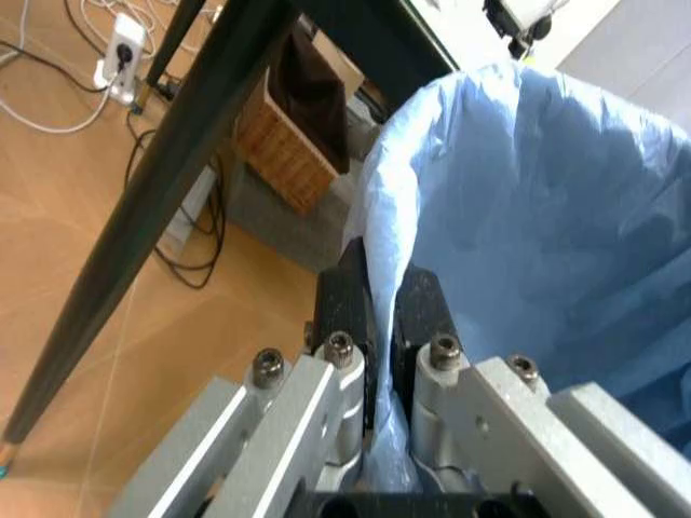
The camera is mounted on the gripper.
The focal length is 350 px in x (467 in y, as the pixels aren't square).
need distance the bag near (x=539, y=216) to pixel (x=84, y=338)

~46.7 cm

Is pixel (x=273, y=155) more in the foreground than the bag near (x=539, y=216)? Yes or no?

No.

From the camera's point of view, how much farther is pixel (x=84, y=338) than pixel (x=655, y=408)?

I'd say 20.7 cm.

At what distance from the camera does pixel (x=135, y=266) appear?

That's 36.1 cm.

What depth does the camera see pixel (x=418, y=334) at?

9.5 cm or so.

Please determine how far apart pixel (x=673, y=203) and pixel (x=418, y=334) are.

Estimated: 17.0 cm.

